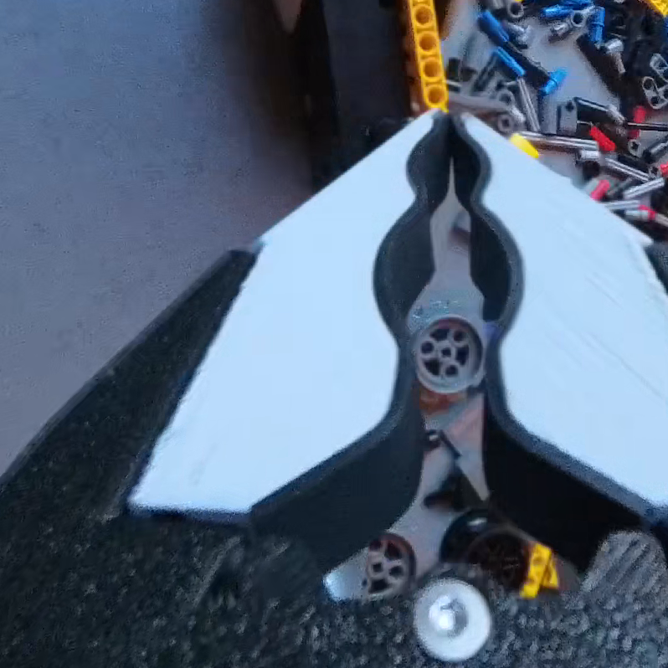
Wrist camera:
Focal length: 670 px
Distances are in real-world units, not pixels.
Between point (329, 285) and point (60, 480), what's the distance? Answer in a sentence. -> I get 0.036 m.
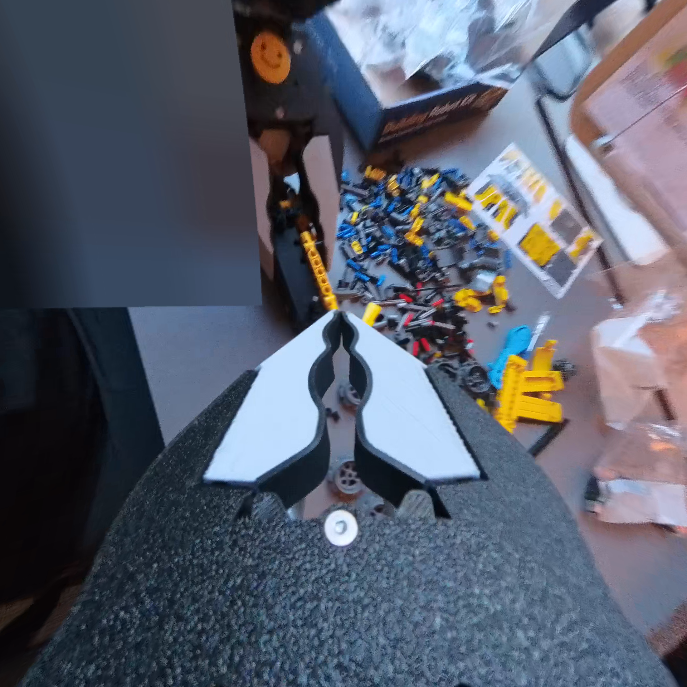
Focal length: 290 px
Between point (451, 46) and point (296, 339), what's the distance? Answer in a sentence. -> I get 0.428 m.
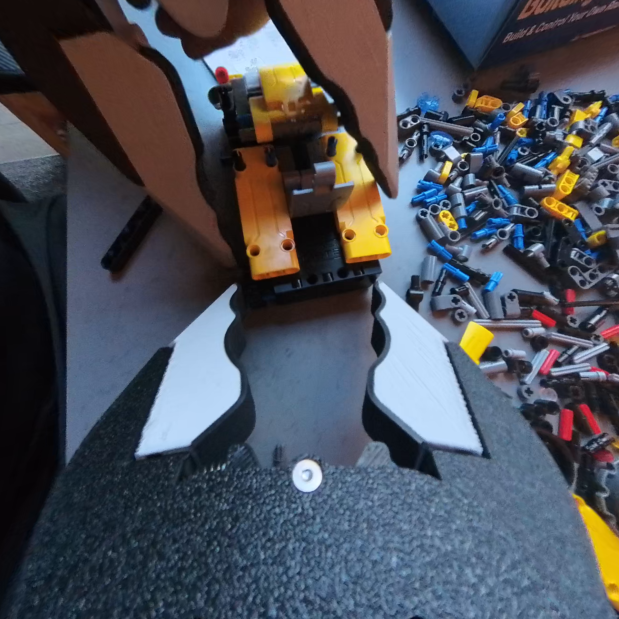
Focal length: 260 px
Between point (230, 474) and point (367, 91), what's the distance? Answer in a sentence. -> I get 0.129 m.
